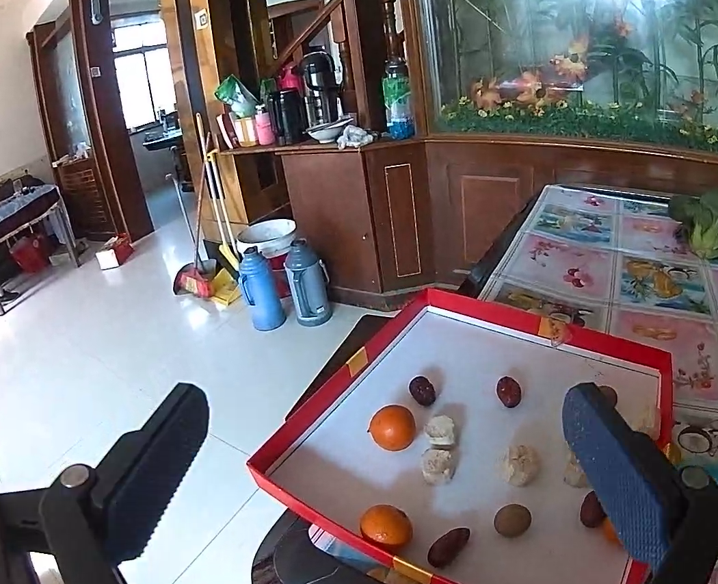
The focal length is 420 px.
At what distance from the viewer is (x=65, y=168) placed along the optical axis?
335.4 cm

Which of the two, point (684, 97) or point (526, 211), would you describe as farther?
point (684, 97)

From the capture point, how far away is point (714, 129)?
0.973 m

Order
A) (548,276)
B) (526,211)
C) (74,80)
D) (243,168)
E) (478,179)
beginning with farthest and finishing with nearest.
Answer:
(74,80) > (243,168) > (478,179) > (526,211) > (548,276)

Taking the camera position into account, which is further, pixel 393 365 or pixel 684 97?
pixel 684 97

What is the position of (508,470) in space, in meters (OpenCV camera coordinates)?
(0.098, 0.121, 0.252)

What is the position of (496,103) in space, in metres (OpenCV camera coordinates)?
(0.494, -0.681, 1.361)

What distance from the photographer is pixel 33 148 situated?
3.360 m

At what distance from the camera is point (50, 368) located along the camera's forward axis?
174.3 centimetres

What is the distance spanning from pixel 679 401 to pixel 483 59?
140.5 cm

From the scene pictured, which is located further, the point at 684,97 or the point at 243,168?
the point at 243,168

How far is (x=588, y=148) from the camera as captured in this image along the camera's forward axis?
47.24 inches

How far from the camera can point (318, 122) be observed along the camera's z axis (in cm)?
175.2

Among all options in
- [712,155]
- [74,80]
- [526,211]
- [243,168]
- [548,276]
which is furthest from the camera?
[74,80]

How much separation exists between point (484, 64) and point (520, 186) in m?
0.473

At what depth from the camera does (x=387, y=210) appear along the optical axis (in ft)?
5.376

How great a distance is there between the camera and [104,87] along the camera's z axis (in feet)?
8.863

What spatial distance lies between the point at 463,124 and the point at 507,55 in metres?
0.320

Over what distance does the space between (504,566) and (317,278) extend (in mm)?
1601

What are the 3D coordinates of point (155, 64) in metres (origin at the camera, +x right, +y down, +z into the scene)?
(-2.623, -2.802, 4.297)

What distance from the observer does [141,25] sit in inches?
153.92

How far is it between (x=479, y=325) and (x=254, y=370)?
4.448 feet

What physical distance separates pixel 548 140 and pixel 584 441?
143.9cm
